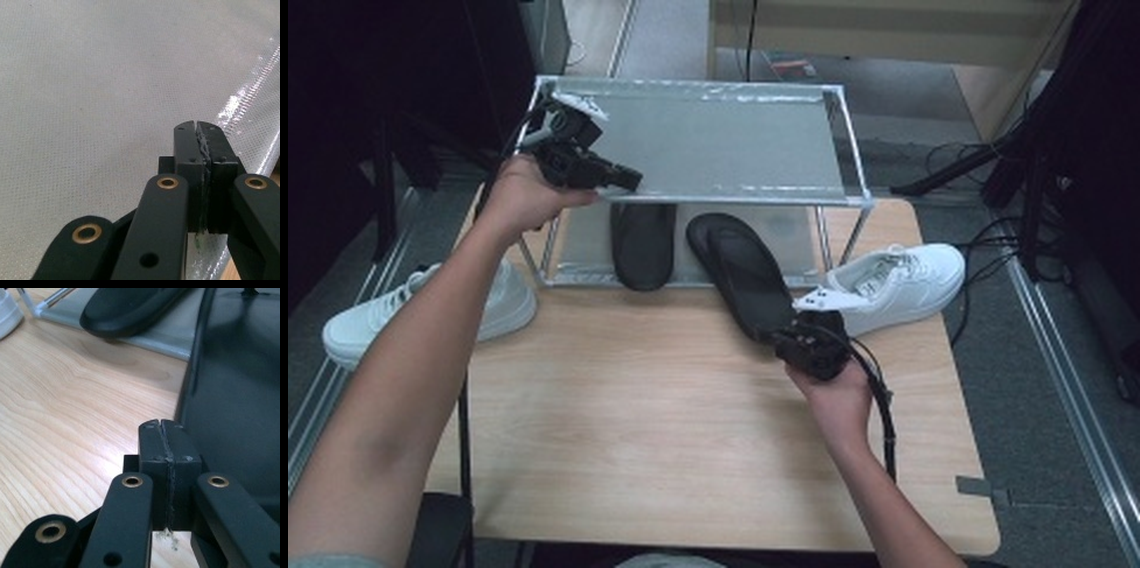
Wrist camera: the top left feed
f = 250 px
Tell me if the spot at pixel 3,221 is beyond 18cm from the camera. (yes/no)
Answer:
No.
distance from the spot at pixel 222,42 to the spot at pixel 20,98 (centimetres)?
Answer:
13
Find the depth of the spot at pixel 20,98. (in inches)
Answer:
6
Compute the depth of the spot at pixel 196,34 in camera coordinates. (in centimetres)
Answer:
17
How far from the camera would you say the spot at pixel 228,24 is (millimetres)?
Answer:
170
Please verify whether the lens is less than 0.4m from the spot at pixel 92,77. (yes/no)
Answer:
Yes.
